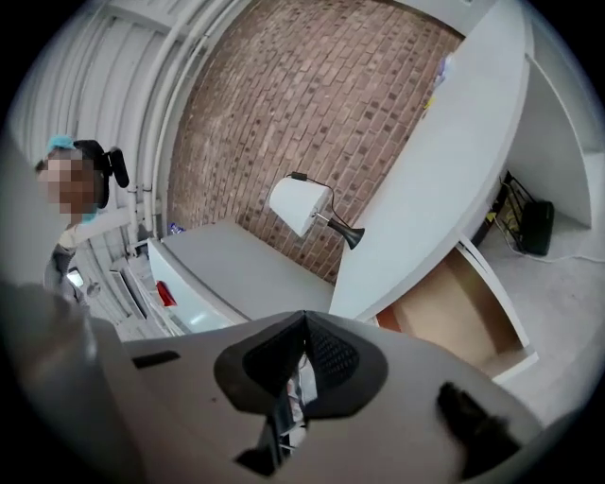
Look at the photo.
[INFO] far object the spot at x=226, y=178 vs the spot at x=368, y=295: the spot at x=226, y=178
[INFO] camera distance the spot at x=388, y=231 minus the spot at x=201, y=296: -10.6 cm
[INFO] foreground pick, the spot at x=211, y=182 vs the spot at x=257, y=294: the spot at x=257, y=294
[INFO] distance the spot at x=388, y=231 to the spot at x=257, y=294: 55.4 cm
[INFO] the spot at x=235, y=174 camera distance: 91.3 cm
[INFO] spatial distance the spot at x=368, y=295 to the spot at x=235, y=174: 107.1 cm
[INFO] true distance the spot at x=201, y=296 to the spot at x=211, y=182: 95.9 cm
